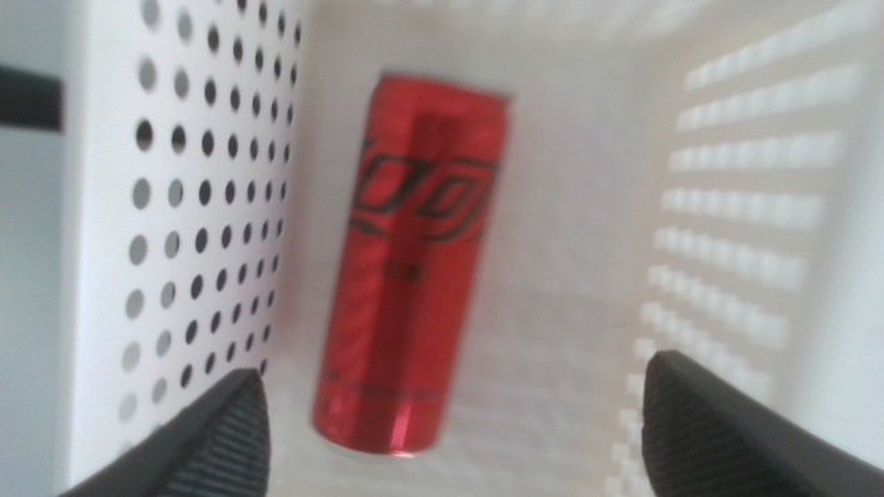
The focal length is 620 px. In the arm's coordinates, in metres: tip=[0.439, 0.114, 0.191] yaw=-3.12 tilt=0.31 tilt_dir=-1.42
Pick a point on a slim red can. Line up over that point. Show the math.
Slim red can: at (413, 262)
Where the gripper would land: (468, 299)
Offset right in the picture ~ -0.019 m
Offset up in the picture ~ 0.021 m
Picture right, in the arm's axes = (cos(yaw), sin(yaw)) = (cos(-3.12), sin(-3.12)) = (-1.000, -0.022)
Picture up, in the arm's axes = (-sin(yaw), cos(yaw)) = (0.022, -1.000)
Move = offset right * picture right + offset up * picture up = -0.019 * (-1.000, -0.022) + 0.021 * (0.022, -1.000) = (0.019, -0.021) m
Target = tip + move = (0.439, 0.114) + (0.019, -0.021) = (0.458, 0.093) m
Distance to move = sqrt(0.019**2 + (-0.021)**2) = 0.028 m
Lined up before moving (within 0.02 m)? 0.028 >= 0.02, so no
